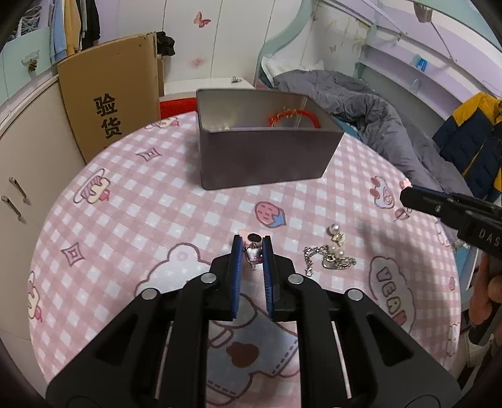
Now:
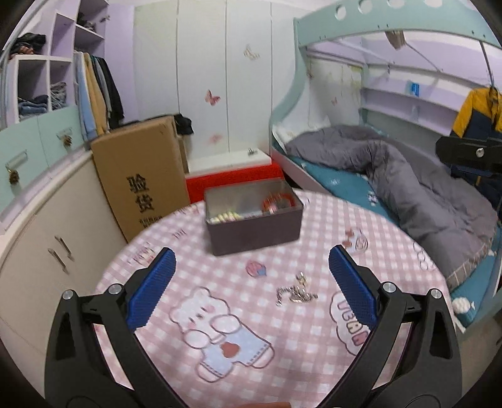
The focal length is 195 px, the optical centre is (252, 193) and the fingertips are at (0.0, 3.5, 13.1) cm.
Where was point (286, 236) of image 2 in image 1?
[311, 169]
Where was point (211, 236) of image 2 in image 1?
[202, 156]
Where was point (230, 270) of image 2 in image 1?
[230, 214]
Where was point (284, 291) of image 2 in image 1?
[315, 252]
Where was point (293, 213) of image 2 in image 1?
[330, 134]
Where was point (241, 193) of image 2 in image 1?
[244, 102]
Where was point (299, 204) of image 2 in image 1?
[331, 126]
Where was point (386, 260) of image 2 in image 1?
[412, 225]
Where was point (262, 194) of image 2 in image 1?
[272, 107]
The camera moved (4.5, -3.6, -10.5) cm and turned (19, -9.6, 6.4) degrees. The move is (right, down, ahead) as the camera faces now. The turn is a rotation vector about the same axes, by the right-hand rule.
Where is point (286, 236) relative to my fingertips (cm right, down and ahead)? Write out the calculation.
Same point in image 1: (311, 169)
Lens distortion: small
With the camera's turn undone = (311, 169) rotated by (-19, 9.6, -6.4) degrees = (350, 226)
Parallax in x = 350 - 286 = 64 px
Pixels from centre = 350 - 252 = 98 px
Depth = (focal length * move right - pixels from centre * move ahead) / parallax = (195 * 4.5 - 98 * (-10.5)) / 64 = (877.5 - (-1029)) / 64 = 1906.5 / 64 = 29.8 cm
Right of the camera: about 5.4 cm
Down from the camera: about 6.8 cm
From the fingertips = (right, down, depth) - fingertips = (5.4, 6.8, 29.8) - (0.0, 3.5, 13.1) = (5.4, 3.3, 16.7) cm
Between the fingers? no
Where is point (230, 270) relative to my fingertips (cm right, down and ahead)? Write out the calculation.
Same point in image 1: (230, 214)
Lens distortion: small
With the camera's turn undone = (230, 214) rotated by (-19, 9.6, -6.4) degrees = (269, 285)
Parallax in x = 269 - 230 = 39 px
Pixels from centre = 269 - 252 = 17 px
Depth = (focal length * move right - pixels from centre * move ahead) / parallax = (195 * 4.5 - 17 * (-10.5)) / 39 = (877.5 - (-178.5)) / 39 = 1056 / 39 = 27.1 cm
Right of the camera: about -3.2 cm
Down from the camera: about 11.4 cm
From the fingertips = (right, down, depth) - fingertips = (-3.2, 11.4, 27.1) - (0.0, 3.5, 13.1) = (-3.2, 7.9, 14.0) cm
Between the fingers? no
